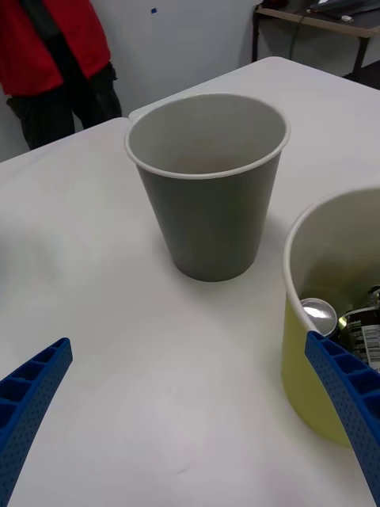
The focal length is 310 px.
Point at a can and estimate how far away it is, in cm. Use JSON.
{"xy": [321, 314], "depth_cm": 32.9}
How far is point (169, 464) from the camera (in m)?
0.351
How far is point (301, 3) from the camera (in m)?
1.756
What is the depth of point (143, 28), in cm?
159.8
